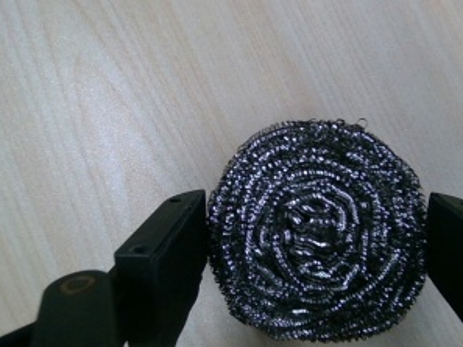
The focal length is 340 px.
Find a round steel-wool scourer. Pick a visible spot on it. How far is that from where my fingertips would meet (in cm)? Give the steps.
Where the fingertips would meet: at (308, 206), depth ≈ 11.2 cm
Round steel-wool scourer: at (317, 199), depth ≈ 8.2 cm
Ahead = object depth - fingertip depth = 8.2 - 11.2 = -3.0 cm
Right of the fingertips ≈ 0.0 cm
Down from the fingertips ≈ -0.3 cm
Total distance = √(ahead² + right² + down²) = √((-3.0)² + 0.0² + (-0.3)²) = 3.0 cm
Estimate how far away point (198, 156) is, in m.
0.118
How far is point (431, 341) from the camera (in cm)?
11.8
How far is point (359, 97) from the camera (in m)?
0.120
